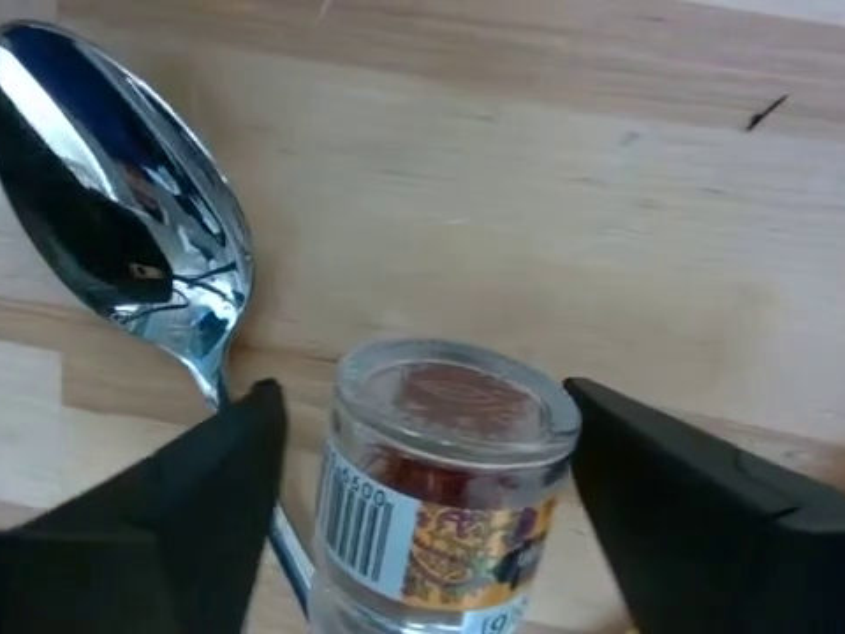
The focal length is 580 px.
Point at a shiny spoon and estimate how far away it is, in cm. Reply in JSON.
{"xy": [118, 199], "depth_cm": 9.4}
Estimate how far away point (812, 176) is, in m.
0.099
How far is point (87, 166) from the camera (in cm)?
9.1
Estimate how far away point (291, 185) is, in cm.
11.1
